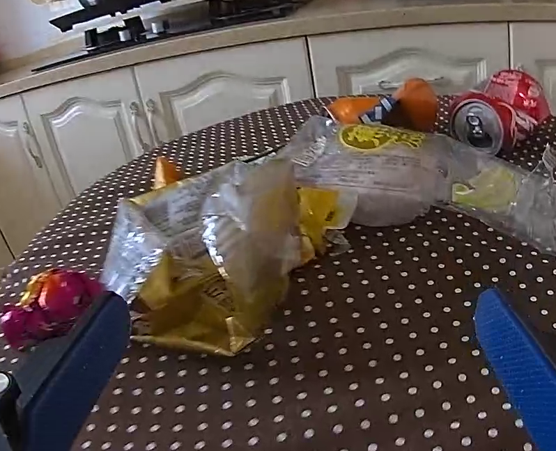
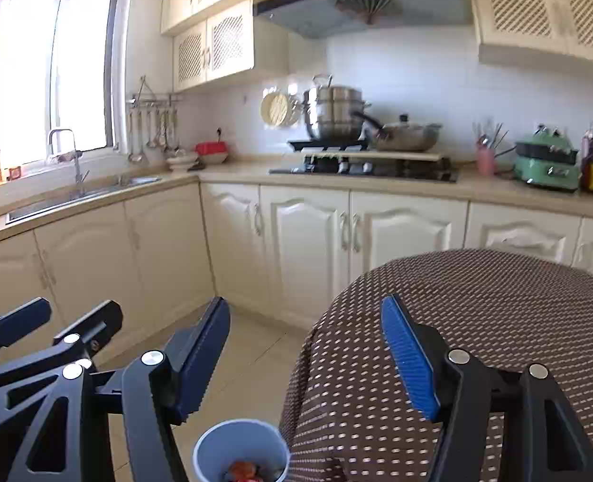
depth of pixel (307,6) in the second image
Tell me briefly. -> I'd estimate 0.951 m.
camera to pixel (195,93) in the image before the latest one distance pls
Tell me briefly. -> 0.893 m from the camera.
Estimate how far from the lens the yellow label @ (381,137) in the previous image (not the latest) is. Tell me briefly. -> I'd estimate 0.271 m.
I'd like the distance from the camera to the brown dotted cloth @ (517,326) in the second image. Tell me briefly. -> About 0.300 m from the camera.
